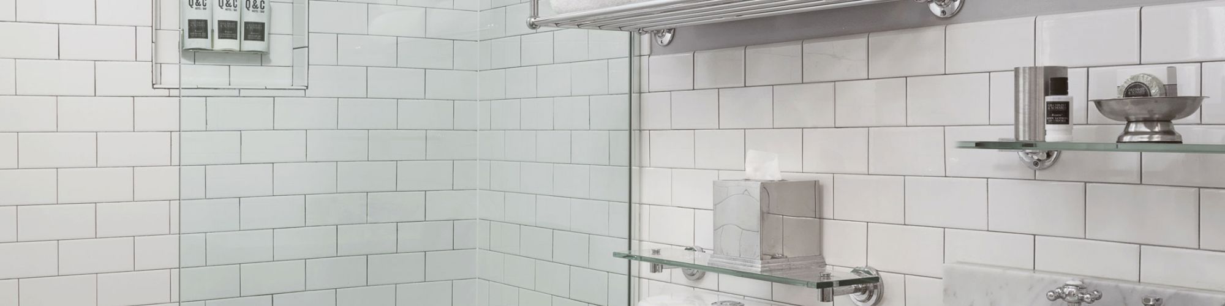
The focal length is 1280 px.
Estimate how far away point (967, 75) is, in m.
1.898
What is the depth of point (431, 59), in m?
2.340
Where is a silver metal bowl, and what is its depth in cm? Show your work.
Pixel: (1149, 116)
Edges: (1101, 114), (1198, 109)
Size in pixels = √((1198 − 1101)² + (114 − 109)²) = 97 px
True size ≈ 12.1 cm
Distance = focal length × true size ÷ size in pixels = 1280 × 12.1 ÷ 97 = 159.7 cm
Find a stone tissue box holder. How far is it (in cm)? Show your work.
Pixel: (765, 225)
Edges: (714, 220), (818, 229)
Size in pixels = √((818 − 714)² + (229 − 220)²) = 104 px
True size ≈ 17.0 cm
Distance = focal length × true size ÷ size in pixels = 1280 × 17.0 ÷ 104 = 209.2 cm
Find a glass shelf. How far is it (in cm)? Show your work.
Pixel: (759, 275)
Edges: (612, 253), (879, 280)
Size in pixels = √((879 − 612)² + (280 − 253)²) = 268 px
True size ≈ 42.8 cm
Distance = focal length × true size ÷ size in pixels = 1280 × 42.8 ÷ 268 = 204.4 cm
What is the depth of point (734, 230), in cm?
209.1
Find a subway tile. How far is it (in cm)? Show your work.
Pixel: (1089, 38)
Edges: (1036, 41), (1139, 34)
Size in pixels = √((1139 − 1036)² + (41 − 34)²) = 103 px
True size ≈ 14.2 cm
Distance = focal length × true size ÷ size in pixels = 1280 × 14.2 ÷ 103 = 176.5 cm
